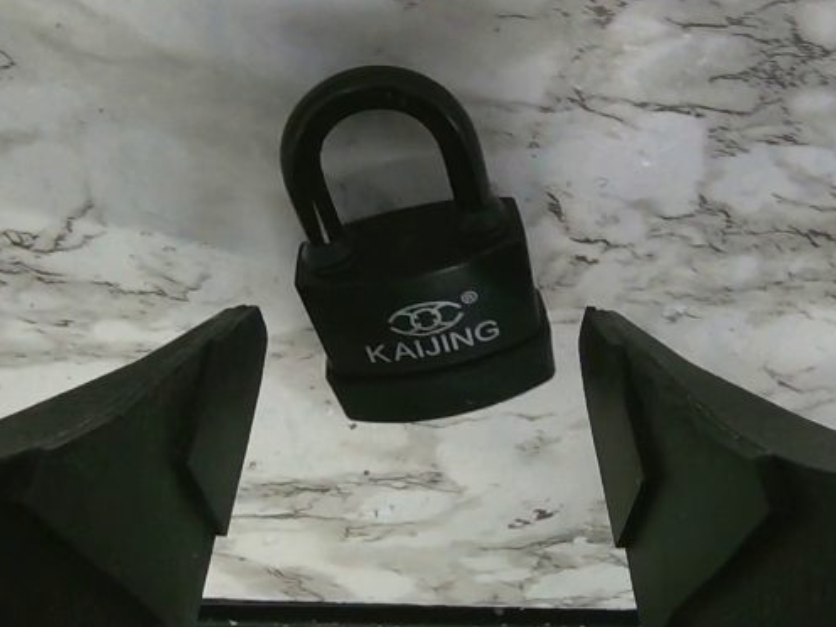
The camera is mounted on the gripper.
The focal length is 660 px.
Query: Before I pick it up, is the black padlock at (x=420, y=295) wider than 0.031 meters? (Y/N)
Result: Y
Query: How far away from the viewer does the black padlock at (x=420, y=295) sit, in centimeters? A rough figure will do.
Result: I'd say 14 centimeters.
